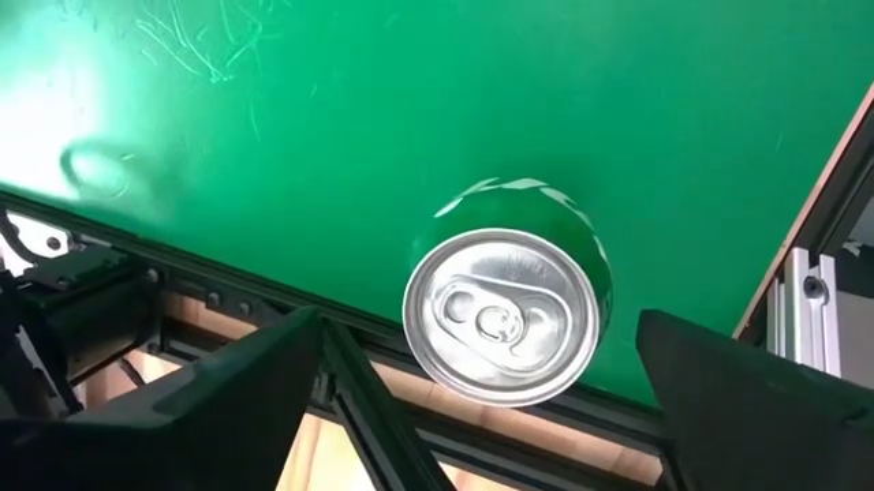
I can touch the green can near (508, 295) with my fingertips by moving 0.007 meters right, 0.006 meters up and 0.005 meters forward.
